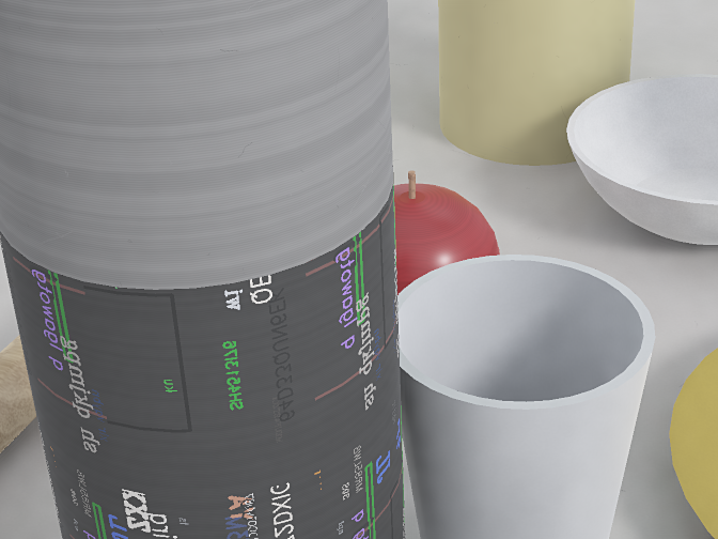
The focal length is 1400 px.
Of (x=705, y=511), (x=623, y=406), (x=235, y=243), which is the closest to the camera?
(x=235, y=243)

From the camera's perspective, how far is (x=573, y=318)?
395mm

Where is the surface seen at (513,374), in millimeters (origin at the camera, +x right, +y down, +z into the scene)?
(45, 31, 410)

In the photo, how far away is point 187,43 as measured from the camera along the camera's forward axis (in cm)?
24.8

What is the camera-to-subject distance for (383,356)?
1.034 ft

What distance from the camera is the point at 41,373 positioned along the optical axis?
0.307 m

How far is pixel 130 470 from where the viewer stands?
0.303 meters

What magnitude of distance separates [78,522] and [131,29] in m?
0.131

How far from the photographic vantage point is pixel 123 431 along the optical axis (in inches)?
11.71

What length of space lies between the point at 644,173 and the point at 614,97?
0.036 metres

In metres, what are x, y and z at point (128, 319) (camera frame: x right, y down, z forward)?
(-0.046, 0.010, 0.280)

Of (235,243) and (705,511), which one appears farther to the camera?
(705,511)

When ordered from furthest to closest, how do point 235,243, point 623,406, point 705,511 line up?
point 705,511 → point 623,406 → point 235,243

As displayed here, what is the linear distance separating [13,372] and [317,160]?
0.238 m

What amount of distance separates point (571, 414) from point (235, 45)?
0.138 m

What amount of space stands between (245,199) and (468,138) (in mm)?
388

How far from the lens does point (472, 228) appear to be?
1.616 feet

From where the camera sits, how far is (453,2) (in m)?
0.619

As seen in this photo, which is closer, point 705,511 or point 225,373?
point 225,373

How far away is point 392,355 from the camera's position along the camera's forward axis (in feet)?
1.058

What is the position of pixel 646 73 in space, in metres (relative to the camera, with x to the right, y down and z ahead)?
(0.148, -0.101, 0.715)

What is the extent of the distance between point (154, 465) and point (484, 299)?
13.1cm

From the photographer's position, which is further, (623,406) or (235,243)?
(623,406)
